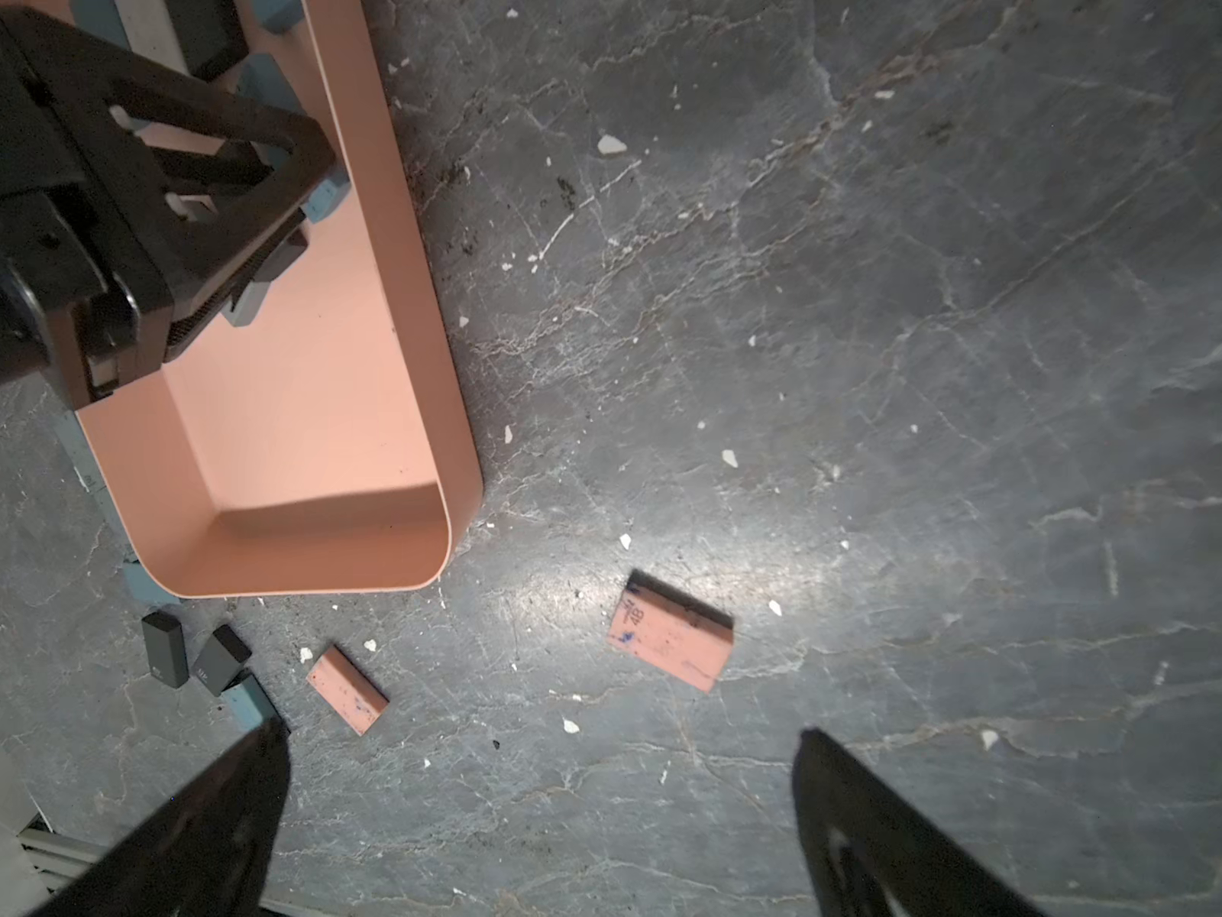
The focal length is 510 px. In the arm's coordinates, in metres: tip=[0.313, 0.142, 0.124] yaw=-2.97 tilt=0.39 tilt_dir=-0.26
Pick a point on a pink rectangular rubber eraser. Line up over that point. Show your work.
Pink rectangular rubber eraser: pixel (661, 632)
Where the gripper would land: (657, 511)
Error right in the picture ≈ 0.005 m
Error up in the picture ≈ -0.045 m
Picture right, in the arm's axes = (cos(yaw), sin(yaw)) = (cos(-2.97), sin(-2.97)) = (-0.985, -0.171)
Picture up, in the arm's axes = (-sin(yaw), cos(yaw)) = (0.171, -0.985)
Move = error right × picture right + error up × picture up = 0.005 × (-0.985, -0.171) + (-0.045) × (0.171, -0.985) = (-0.013, 0.043) m
New position = tip + move = (0.313, 0.142) + (-0.013, 0.043) = (0.300, 0.185) m
Distance to move = √((-0.013)² + 0.043²) = 0.045 m
Lined up to begin with (within 0.02 m)? 0.045 ≥ 0.02, so no
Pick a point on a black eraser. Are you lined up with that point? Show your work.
Black eraser: pixel (224, 654)
Where the gripper would land: (657, 511)
Error right in the picture ≈ -0.253 m
Error up in the picture ≈ -0.123 m
Picture right, in the arm's axes = (cos(yaw), sin(yaw)) = (cos(-2.97), sin(-2.97)) = (-0.985, -0.171)
Picture up, in the arm's axes = (-sin(yaw), cos(yaw)) = (0.171, -0.985)
Move = error right × picture right + error up × picture up = -0.253 × (-0.985, -0.171) + (-0.123) × (0.171, -0.985) = (0.228, 0.164) m
New position = tip + move = (0.313, 0.142) + (0.228, 0.164) = (0.541, 0.306) m
Distance to move = √(0.228² + 0.164²) = 0.281 m
Lined up (within 0.02 m)? 0.281 ≥ 0.02, so no
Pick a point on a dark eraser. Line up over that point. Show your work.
Dark eraser: pixel (163, 628)
Where the gripper would land: (657, 511)
Error right in the picture ≈ -0.306 m
Error up in the picture ≈ -0.120 m
Picture right, in the arm's axes = (cos(yaw), sin(yaw)) = (cos(-2.97), sin(-2.97)) = (-0.985, -0.171)
Picture up, in the arm's axes = (-sin(yaw), cos(yaw)) = (0.171, -0.985)
Move = error right × picture right + error up × picture up = -0.306 × (-0.985, -0.171) + (-0.120) × (0.171, -0.985) = (0.281, 0.171) m
New position = tip + move = (0.313, 0.142) + (0.281, 0.171) = (0.594, 0.313) m
Distance to move = √(0.281² + 0.171²) = 0.329 m
Lined up to begin with (within 0.02 m)? 0.329 ≥ 0.02, so no
